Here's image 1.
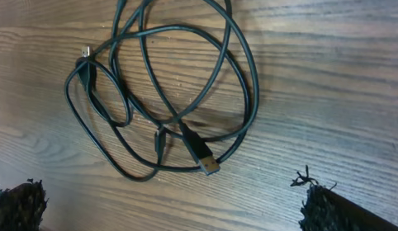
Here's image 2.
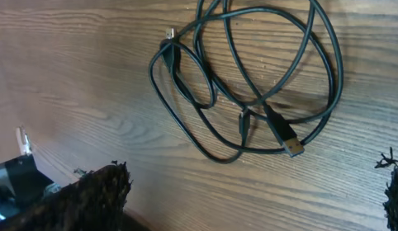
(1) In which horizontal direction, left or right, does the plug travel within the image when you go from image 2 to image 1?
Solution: left
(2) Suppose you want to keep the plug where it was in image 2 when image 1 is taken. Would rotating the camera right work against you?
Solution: yes
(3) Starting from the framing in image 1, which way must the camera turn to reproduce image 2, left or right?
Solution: left
